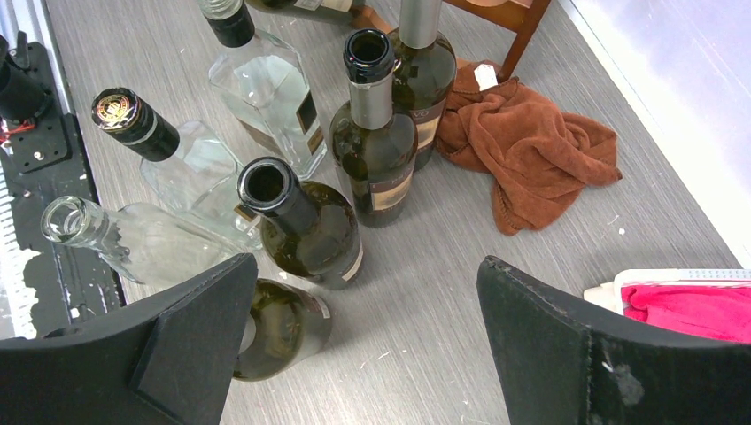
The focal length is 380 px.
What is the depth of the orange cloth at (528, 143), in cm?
45.1
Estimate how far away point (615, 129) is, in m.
0.504
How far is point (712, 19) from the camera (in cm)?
40.7
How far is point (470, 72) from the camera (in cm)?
48.9
